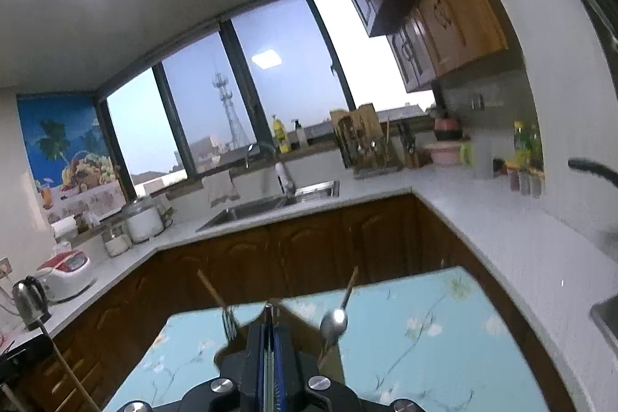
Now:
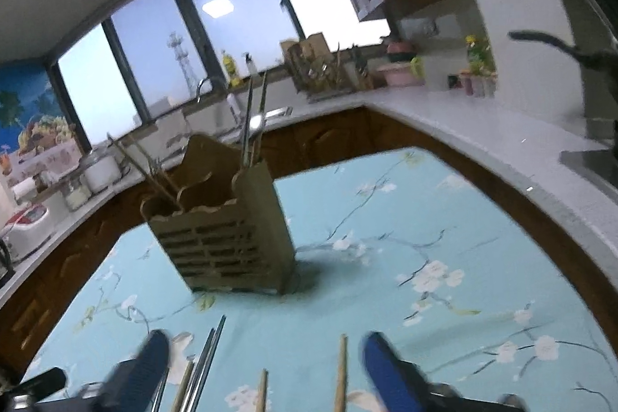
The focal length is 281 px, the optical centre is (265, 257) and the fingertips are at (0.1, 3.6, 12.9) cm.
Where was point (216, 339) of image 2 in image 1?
out of view
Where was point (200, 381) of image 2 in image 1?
out of view
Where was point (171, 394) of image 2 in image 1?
out of view
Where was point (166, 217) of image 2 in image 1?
[233, 355]
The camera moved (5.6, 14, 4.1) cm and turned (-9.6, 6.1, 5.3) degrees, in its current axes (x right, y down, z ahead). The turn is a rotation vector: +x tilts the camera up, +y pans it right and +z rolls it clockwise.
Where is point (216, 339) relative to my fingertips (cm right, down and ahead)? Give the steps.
Same point in image 1: out of view, so can't triangulate
Depth by eye: about 28.3 cm
Right of the camera: about -5.1 cm
Down from the camera: about 8.6 cm
Offset = (right, down, depth) - fingertips = (-5.1, 8.6, 28.3) - (0.1, 3.6, 12.9) = (-5.2, 5.0, 15.4) cm
Would closing now pinch that exact spot? no
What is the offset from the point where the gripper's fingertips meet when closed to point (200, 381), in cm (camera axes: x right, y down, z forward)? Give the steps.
Same point in image 1: out of view, so can't triangulate
Depth by eye: about 24.3 cm
Right of the camera: about -6.1 cm
Down from the camera: about 11.8 cm
Offset = (right, down, depth) - fingertips = (-6.1, 11.8, 24.3) - (0.1, 3.6, 12.9) = (-6.2, 8.2, 11.4) cm
Would closing now pinch that exact spot? no
